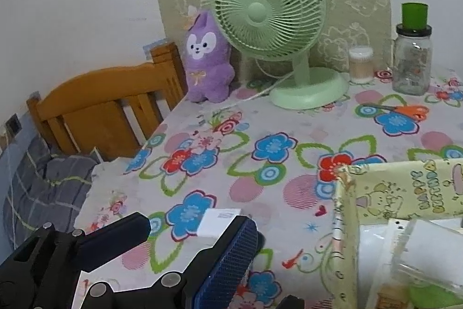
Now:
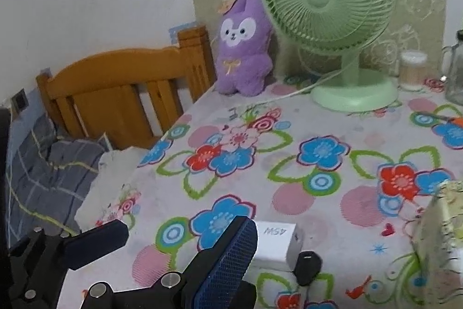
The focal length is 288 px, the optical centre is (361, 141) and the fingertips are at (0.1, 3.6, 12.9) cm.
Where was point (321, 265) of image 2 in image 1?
[264, 242]
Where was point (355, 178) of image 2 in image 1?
[298, 168]
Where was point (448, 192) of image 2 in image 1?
[347, 175]
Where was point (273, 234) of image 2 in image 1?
[224, 217]
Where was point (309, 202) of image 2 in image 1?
[258, 191]
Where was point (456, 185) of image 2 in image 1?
[354, 168]
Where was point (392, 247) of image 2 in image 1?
[323, 225]
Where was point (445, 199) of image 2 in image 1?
[340, 181]
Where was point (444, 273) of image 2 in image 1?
[332, 241]
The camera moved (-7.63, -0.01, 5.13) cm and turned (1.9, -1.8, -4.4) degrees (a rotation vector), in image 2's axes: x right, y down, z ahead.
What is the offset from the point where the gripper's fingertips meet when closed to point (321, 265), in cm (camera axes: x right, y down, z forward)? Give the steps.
Match in image 1: (264, 242)
Lens distortion: too large to triangulate
Estimated depth ≈ 26.0 cm
Right of the camera ≈ -3.9 cm
Down from the camera ≈ 12.0 cm
From the fingertips = (right, down, depth) - fingertips = (-3.9, 12.0, 26.0) - (0.1, 3.6, 12.9) = (-4.0, 8.4, 13.1) cm
Between the fingers? no
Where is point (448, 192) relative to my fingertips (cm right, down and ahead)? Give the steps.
Match in image 1: (347, 175)
Lens distortion: small
With the camera's turn undone = (347, 175) rotated by (-1.9, 1.8, 4.4) degrees = (353, 184)
Shift in x = 353 - 448 = -95 px
Pixels from centre = 353 - 361 = -8 px
Depth = (focal length · move right - pixels from centre · move ahead) / shift = (288 · (-7.63) - (-8) · 5.13) / (-95) = (-2197.44 - (-41.04)) / (-95) = -2156.4 / (-95) = 22.7 cm
Right of the camera ≈ 7.2 cm
Down from the camera ≈ 4.2 cm
From the fingertips = (right, down, depth) - fingertips = (7.2, 4.2, 22.7) - (0.1, 3.6, 12.9) = (7.1, 0.6, 9.8) cm
Between the fingers? no
